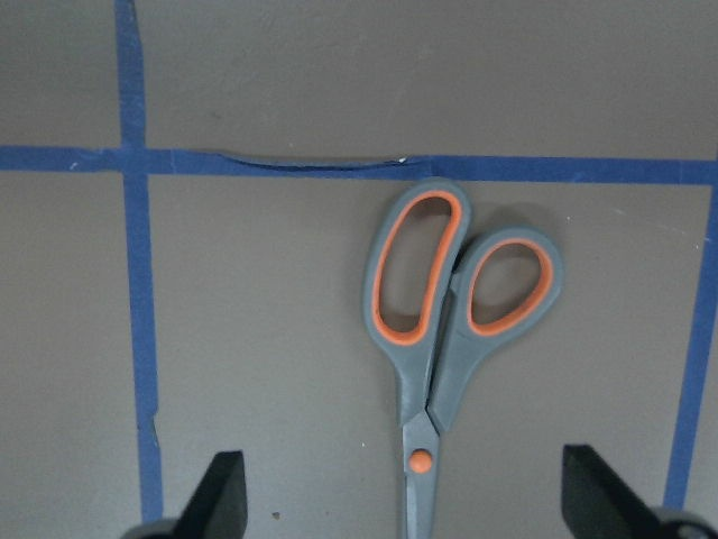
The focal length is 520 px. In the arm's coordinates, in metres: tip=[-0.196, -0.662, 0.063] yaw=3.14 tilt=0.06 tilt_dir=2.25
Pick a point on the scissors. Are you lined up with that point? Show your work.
Scissors: pixel (434, 371)
Spot straight below the gripper: (384, 382)
Error right in the picture: about 0.021 m
Error up in the picture: about 0.007 m
Picture right, in the arm's axes = (cos(yaw), sin(yaw)) = (cos(3.14), sin(3.14)) = (-1.000, 0.002)
Picture up, in the arm's axes = (-sin(yaw), cos(yaw)) = (-0.002, -1.000)
Move = error right * picture right + error up * picture up = 0.021 * (-1.000, 0.002) + 0.007 * (-0.002, -1.000) = (-0.021, -0.007) m
New position = tip + move = (-0.196, -0.662) + (-0.021, -0.007) = (-0.217, -0.669) m
Length of the move = sqrt((-0.021)^2 + (-0.007)^2) = 0.022 m
Lined up (within 0.02 m)? 0.022 >= 0.02, so no
